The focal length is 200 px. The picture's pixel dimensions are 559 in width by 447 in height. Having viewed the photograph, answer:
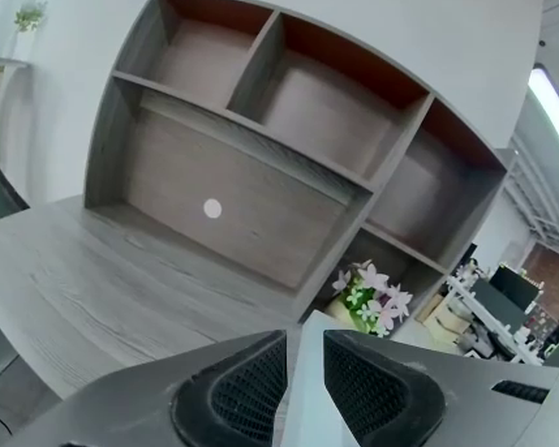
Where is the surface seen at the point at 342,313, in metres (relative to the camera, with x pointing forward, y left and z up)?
(0.418, -0.144, -0.211)

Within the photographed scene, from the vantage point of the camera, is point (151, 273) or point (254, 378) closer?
point (254, 378)

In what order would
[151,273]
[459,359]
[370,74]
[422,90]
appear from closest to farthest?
[459,359] < [422,90] < [370,74] < [151,273]

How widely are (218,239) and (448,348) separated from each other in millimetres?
3295

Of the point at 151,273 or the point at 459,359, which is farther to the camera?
the point at 151,273

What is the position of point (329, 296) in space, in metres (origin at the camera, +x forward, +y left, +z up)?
(0.492, -0.130, -0.195)

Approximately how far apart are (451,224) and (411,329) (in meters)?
2.374

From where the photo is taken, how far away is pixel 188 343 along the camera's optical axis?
0.280 metres

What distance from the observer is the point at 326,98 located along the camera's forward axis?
401 millimetres

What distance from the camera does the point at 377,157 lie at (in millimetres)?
395

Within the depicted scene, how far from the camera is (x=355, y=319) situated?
0.373 metres

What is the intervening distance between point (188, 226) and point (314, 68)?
51.0cm

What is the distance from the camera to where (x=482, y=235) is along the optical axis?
99.13 inches

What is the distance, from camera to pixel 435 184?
41.3 centimetres

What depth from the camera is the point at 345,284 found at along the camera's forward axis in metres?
0.426

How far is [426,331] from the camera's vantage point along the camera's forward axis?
202.9cm

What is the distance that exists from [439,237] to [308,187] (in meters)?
0.363

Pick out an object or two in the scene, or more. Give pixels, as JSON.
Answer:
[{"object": "wooden desk", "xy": [86, 280]}]
